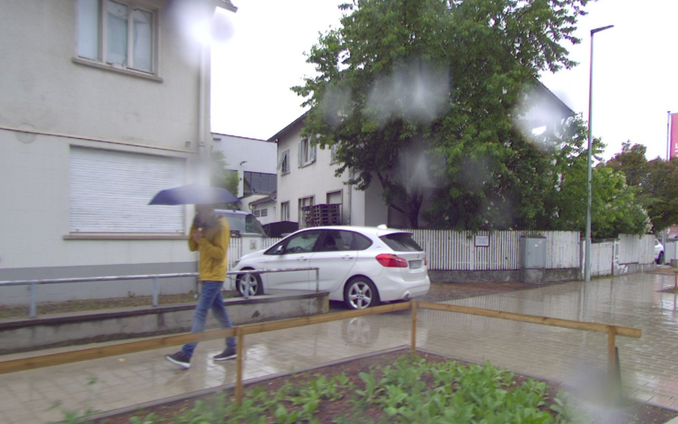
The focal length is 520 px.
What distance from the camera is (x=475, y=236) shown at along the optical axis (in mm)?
16192

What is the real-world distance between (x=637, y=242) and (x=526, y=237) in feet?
29.4

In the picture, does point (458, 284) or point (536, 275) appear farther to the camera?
point (536, 275)

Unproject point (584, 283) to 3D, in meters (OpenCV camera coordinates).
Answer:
(7.39, 2.07, 15.74)

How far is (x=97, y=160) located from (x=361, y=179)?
358 inches

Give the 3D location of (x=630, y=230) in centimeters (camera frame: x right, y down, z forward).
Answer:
(1165, 71, 2108)

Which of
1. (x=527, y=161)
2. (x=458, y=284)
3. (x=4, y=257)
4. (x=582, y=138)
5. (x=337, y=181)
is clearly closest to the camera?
(x=4, y=257)

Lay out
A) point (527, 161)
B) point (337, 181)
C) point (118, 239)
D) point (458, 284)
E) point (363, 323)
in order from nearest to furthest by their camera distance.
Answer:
point (363, 323) < point (118, 239) < point (458, 284) < point (527, 161) < point (337, 181)

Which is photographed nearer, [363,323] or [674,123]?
[363,323]

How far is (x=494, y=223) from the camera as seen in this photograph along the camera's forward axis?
659 inches

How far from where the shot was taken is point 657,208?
83.0 ft

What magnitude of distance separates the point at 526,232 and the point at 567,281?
6.58 ft

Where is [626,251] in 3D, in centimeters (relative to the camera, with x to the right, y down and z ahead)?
(1154, 155, 2112)

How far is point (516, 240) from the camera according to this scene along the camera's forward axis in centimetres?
1641

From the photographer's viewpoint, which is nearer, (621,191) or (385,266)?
(385,266)

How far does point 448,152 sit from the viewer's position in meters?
14.4

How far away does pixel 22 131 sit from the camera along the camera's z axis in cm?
939

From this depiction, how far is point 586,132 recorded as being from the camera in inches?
705

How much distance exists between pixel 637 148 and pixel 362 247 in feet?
66.6

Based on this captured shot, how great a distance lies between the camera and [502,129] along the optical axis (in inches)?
575

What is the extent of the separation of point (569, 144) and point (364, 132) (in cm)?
652

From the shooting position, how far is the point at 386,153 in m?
16.9

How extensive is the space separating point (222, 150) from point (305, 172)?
2629 cm
